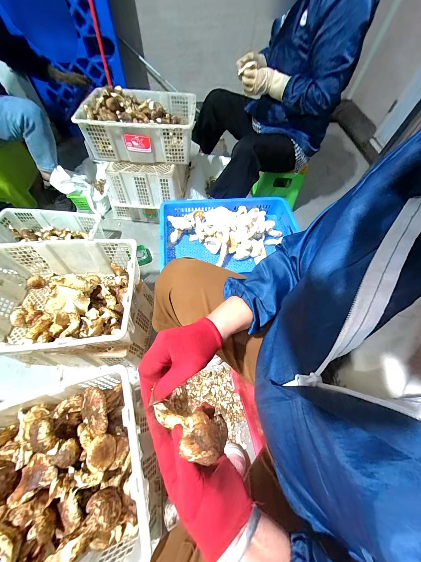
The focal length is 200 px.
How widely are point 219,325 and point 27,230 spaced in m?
1.25

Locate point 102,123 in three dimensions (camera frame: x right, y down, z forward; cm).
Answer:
(-42.7, -62.5, 80.3)

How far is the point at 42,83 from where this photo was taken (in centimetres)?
139.2

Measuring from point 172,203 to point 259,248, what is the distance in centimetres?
43.5

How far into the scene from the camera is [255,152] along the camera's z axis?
0.82 meters

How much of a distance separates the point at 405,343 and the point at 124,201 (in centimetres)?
115.1

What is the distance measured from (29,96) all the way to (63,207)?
0.90 m

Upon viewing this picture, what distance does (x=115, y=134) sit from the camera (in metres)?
0.84

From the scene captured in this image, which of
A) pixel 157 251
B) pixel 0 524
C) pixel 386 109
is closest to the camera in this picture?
pixel 0 524

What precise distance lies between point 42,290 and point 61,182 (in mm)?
674

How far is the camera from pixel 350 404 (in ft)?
0.40

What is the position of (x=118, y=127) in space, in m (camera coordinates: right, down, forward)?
(-0.373, -0.619, 0.814)

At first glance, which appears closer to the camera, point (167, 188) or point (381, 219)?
point (381, 219)

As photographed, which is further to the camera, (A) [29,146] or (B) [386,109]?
(B) [386,109]

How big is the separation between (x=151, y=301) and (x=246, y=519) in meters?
0.79

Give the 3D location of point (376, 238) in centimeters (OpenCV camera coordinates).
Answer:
(12.8, -3.3, 15.6)

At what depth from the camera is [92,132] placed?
843 mm

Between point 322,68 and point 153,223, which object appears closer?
point 322,68

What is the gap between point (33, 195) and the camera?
1233 millimetres

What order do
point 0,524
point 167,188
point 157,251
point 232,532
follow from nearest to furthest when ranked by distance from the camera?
1. point 232,532
2. point 0,524
3. point 167,188
4. point 157,251

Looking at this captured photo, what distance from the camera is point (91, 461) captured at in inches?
16.99

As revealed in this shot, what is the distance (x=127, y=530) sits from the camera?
0.44m

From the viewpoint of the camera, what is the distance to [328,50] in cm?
65.6
